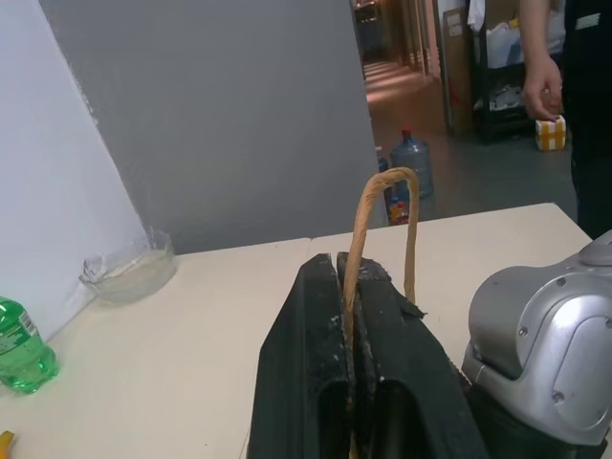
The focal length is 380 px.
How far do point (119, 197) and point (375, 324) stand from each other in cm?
81.9

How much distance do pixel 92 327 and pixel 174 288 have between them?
0.448ft

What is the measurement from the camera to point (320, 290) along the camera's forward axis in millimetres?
72

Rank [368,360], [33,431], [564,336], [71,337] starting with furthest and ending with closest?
[71,337] > [33,431] > [564,336] > [368,360]

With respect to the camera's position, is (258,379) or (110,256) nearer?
(258,379)

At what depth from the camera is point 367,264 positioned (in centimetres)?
8.4

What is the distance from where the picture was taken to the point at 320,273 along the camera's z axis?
0.078 m

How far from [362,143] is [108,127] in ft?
1.649

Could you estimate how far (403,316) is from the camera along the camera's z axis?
69 mm

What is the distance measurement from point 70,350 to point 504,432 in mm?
583

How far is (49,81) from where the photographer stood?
2.127 ft

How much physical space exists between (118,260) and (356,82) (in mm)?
563

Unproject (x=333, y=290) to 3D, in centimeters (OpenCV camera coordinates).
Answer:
(0.5, 1.1, 7.2)

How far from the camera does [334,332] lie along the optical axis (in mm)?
63

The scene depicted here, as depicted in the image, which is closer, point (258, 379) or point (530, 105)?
point (258, 379)

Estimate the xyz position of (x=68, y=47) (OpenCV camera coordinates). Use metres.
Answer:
(-0.435, -0.335, 0.680)

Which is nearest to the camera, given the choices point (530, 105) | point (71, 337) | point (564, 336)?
point (564, 336)

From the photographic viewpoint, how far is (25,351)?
0.466 m

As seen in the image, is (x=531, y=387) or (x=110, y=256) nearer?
(x=531, y=387)

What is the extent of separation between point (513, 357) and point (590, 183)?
893 mm

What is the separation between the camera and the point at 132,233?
801 millimetres

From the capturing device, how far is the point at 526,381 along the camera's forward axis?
15.8 centimetres

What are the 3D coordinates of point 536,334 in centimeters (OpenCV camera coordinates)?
(9.7, 4.4, 15.8)
